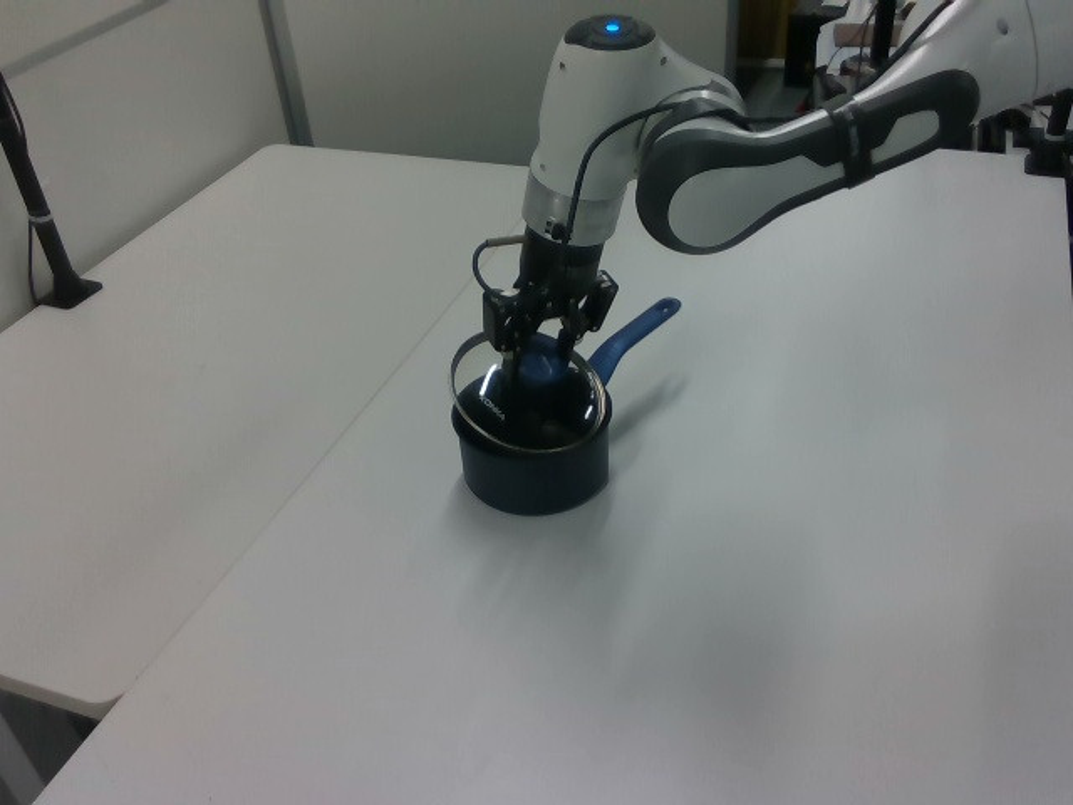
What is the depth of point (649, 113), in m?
0.835
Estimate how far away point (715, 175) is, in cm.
75.5
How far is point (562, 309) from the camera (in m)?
0.987
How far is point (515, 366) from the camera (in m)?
1.013
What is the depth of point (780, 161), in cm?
75.7
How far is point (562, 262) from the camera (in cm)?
91.2
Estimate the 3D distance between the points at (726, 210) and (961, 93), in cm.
18.7
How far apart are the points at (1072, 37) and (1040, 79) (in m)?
0.036
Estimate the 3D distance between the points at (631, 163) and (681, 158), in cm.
11.2
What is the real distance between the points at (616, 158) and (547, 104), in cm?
7.1
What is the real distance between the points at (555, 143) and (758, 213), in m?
0.178
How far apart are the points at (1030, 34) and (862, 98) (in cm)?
12.9
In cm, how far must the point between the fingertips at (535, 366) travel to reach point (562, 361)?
2.9
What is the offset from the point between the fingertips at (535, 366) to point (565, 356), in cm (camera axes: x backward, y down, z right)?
0.3, -1.0, 3.1
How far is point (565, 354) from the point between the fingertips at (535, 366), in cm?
3.3
